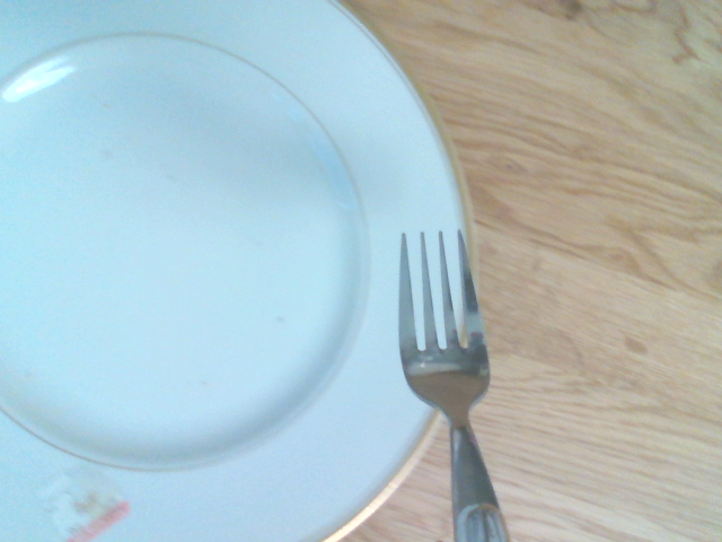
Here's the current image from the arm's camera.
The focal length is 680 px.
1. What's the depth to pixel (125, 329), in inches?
Approximately 11.0 inches.
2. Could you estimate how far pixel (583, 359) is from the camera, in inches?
That's 11.8 inches.
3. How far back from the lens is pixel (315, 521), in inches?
10.7 inches.
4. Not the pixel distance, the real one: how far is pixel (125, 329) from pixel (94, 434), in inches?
About 1.7 inches, straight-line.
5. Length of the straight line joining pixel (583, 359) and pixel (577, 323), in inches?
Somewhere around 0.6 inches.
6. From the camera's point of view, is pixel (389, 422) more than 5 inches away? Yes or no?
Yes
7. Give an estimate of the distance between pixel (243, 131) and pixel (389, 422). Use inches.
5.3 inches or so.
